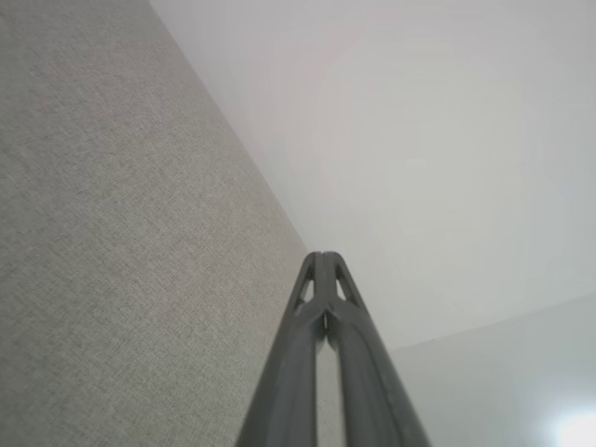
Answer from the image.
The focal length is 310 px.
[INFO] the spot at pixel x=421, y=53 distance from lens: 48.1 cm
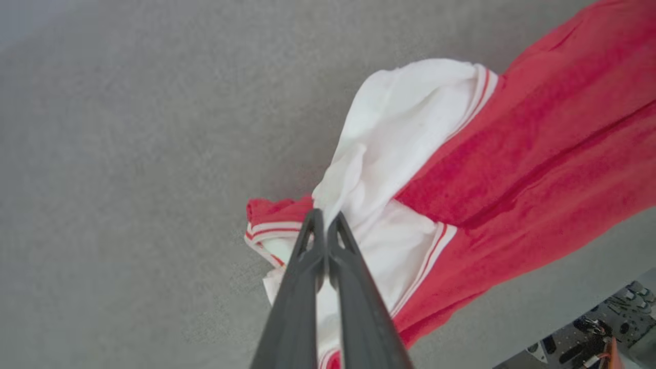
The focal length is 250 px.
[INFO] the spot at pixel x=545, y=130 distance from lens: 19.4 cm
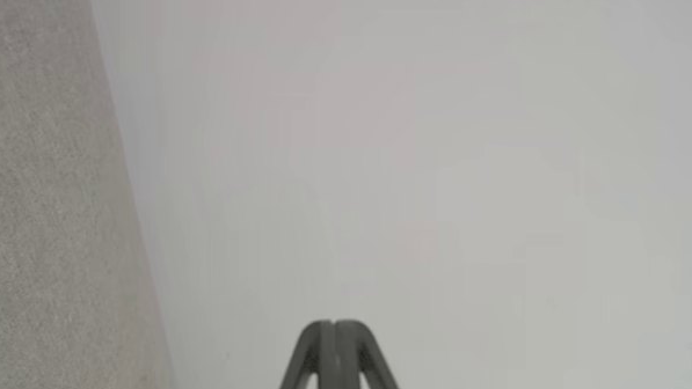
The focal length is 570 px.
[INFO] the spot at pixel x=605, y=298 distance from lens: 64.0 cm
